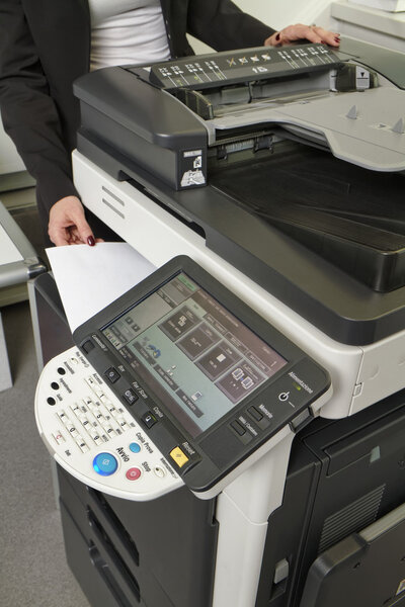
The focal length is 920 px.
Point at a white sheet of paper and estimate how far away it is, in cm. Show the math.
Location: (94, 276)
Edge pixels: (59, 289), (144, 258)
Size in pixels = √((144 - 59)² + (289 - 258)²) = 90 px
True size ≈ 14.2 cm
Depth = focal length · true size / size in pixels = 920 · 14.2 / 90 = 145.2 cm
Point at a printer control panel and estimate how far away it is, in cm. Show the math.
Location: (173, 389)
Edge pixels: (37, 422), (309, 357)
Size in pixels = √((309 - 37)² + (422 - 357)²) = 280 px
True size ≈ 35.7 cm
Depth = focal length · true size / size in pixels = 920 · 35.7 / 280 = 117.3 cm
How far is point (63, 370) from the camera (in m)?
1.292
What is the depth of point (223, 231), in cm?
122.7
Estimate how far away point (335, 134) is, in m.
1.290
